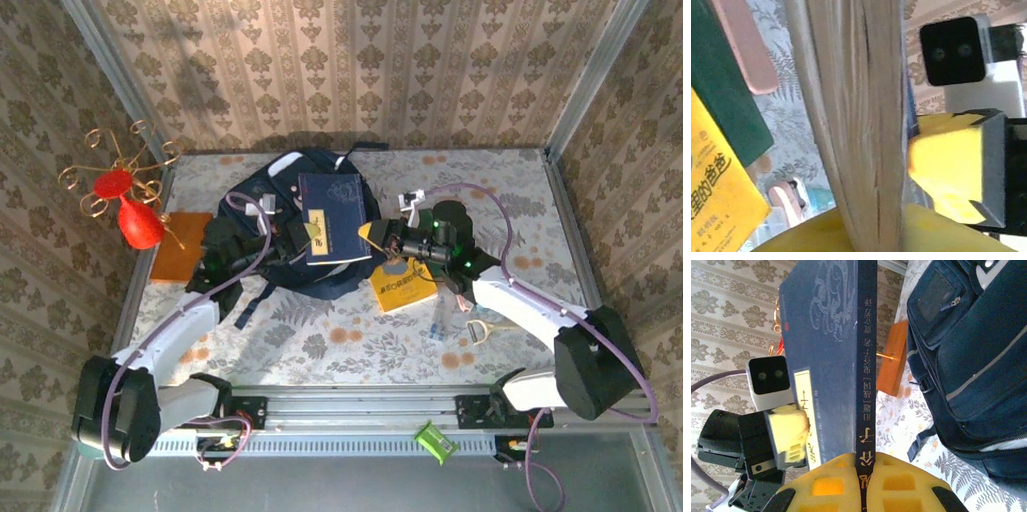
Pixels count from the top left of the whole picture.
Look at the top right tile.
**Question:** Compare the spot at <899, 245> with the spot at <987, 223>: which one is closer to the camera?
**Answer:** The spot at <899, 245>.

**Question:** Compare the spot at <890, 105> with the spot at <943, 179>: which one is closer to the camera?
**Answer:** The spot at <890, 105>.

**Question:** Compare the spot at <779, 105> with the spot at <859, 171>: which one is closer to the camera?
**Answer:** The spot at <859, 171>.

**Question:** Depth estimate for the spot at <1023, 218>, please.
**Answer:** About 8.4in.

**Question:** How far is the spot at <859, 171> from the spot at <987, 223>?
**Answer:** About 6.0in.

